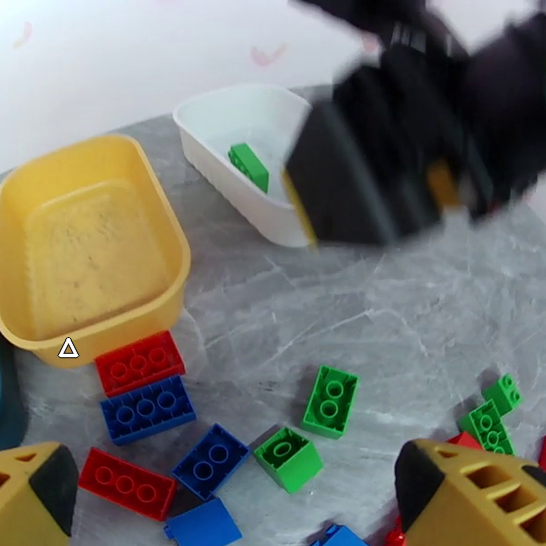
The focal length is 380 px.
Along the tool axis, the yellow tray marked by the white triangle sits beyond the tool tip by 13.6 centimeters.
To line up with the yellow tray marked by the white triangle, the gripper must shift left.
